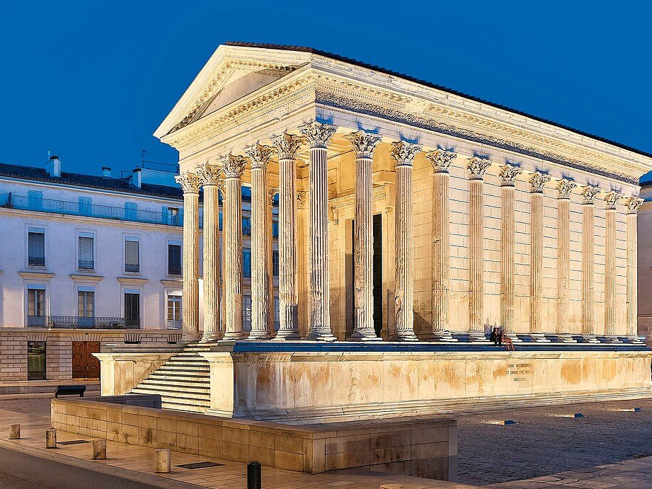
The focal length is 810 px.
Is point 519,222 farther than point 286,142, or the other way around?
point 519,222

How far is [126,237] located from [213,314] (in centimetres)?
2513

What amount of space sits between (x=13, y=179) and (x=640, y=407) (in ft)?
136

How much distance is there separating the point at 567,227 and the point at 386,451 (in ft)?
83.6

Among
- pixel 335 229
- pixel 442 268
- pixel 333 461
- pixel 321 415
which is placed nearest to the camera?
pixel 333 461

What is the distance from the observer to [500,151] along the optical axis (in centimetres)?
3509

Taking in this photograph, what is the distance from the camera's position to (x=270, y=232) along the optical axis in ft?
107

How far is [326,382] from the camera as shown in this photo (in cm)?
2718

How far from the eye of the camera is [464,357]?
103ft

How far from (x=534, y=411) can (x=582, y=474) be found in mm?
16370

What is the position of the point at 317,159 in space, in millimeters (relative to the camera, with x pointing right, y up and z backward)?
(-299, 3011, -28608)

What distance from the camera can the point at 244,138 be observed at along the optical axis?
32.5 metres

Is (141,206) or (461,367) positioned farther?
(141,206)

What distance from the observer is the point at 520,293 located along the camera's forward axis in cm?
3616

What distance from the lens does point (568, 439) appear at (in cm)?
2251

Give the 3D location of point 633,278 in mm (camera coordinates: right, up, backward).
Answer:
(16134, -1783, -41945)

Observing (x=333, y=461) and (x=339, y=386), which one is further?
(x=339, y=386)

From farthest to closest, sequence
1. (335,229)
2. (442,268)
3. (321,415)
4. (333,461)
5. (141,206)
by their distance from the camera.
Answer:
(141,206) > (335,229) > (442,268) > (321,415) > (333,461)

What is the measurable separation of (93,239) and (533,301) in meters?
32.6

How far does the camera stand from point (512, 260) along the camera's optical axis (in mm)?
34774

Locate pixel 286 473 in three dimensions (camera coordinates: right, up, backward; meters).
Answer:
(-0.73, -4.20, -14.82)

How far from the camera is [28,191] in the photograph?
55.1 meters

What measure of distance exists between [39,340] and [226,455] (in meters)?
40.7
